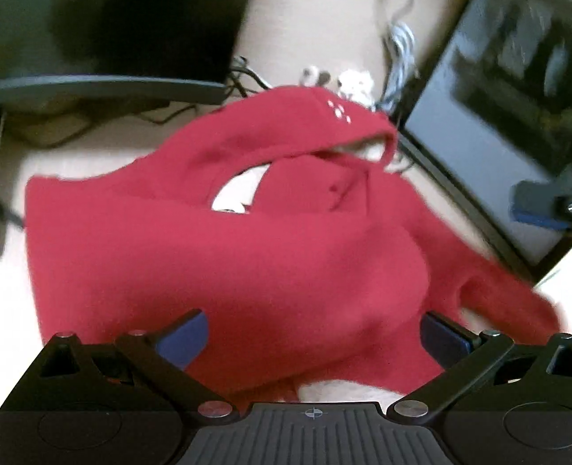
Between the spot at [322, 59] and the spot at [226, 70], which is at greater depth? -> The spot at [322, 59], it's more distant.
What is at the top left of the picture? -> It is the lower part of a dark monitor.
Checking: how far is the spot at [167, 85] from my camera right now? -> I'd say 191 millimetres.
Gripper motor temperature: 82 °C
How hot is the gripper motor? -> The gripper motor is at 82 °C.
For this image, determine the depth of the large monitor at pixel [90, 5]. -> The camera is 130 millimetres from the large monitor at pixel [90, 5].
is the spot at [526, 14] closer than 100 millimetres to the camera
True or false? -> False
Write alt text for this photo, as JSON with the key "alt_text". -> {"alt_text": "A red piece of fabric lies on a pale surface in front of a black robot gripper, with dark screens and cables behind it."}
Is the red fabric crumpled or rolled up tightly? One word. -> Crumpled
